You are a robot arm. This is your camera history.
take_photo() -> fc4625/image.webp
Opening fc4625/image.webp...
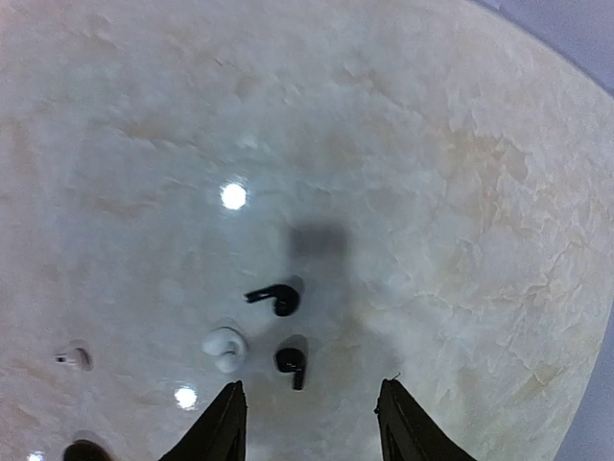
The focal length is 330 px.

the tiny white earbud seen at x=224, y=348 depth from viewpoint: 0.187 m.
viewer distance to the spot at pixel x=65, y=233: 0.175 m.
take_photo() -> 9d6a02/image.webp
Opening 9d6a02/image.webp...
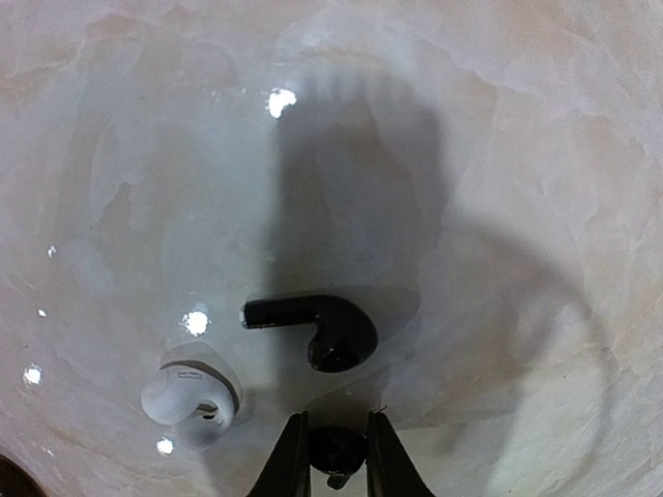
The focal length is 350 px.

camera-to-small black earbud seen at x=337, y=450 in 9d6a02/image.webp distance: 0.088 m.
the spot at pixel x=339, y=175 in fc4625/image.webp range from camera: 0.195 m.
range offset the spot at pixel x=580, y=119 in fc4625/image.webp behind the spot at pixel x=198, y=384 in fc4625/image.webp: 0.036 m.
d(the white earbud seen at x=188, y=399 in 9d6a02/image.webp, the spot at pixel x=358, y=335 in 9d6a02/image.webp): 0.047 m.
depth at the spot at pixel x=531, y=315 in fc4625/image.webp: 0.215 m.
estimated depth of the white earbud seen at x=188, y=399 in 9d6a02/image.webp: 0.079 m.
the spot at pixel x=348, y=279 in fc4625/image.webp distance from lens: 0.197 m.
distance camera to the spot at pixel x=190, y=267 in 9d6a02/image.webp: 0.080 m.
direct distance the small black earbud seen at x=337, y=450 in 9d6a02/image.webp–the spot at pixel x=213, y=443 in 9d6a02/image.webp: 0.042 m.
